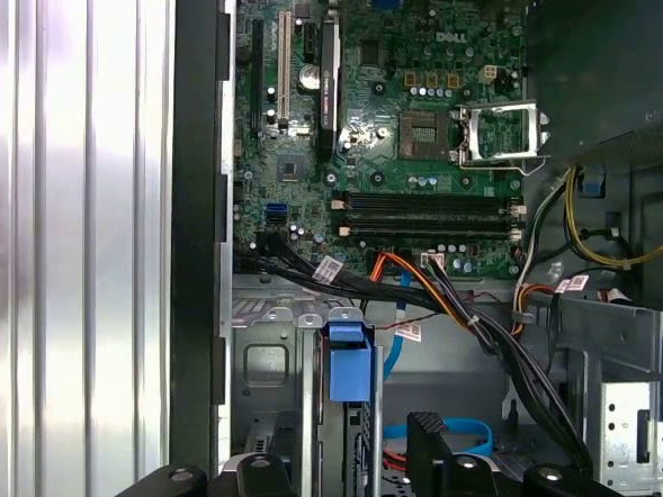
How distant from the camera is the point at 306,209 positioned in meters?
0.365

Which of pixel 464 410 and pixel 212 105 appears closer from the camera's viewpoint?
pixel 212 105

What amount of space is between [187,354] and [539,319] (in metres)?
0.272

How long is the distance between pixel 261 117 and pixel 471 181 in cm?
18.2

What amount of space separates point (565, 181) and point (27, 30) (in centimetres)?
46.5

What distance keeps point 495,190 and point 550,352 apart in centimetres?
14.2

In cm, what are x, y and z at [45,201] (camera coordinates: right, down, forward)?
(-23.7, -3.9, 36.5)

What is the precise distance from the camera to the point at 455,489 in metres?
0.098

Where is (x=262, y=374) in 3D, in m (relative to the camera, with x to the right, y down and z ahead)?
(-0.058, 0.107, 0.373)

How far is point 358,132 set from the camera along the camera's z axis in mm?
372

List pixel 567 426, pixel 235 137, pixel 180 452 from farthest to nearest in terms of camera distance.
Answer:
pixel 235 137 → pixel 567 426 → pixel 180 452

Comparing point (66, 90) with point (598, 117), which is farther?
point (66, 90)

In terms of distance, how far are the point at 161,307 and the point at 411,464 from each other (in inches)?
11.22

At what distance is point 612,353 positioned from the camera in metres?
0.271

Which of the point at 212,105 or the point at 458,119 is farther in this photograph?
the point at 458,119

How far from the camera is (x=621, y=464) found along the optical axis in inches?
9.14

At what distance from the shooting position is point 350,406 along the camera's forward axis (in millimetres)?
231

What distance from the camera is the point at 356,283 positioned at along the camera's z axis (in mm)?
299

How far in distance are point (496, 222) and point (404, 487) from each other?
0.724 ft

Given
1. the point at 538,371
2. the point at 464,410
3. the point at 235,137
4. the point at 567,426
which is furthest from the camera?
the point at 464,410

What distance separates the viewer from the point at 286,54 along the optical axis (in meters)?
0.352

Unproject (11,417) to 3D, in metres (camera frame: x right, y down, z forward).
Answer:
(-0.263, 0.139, 0.357)

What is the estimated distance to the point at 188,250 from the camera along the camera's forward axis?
20.2 centimetres
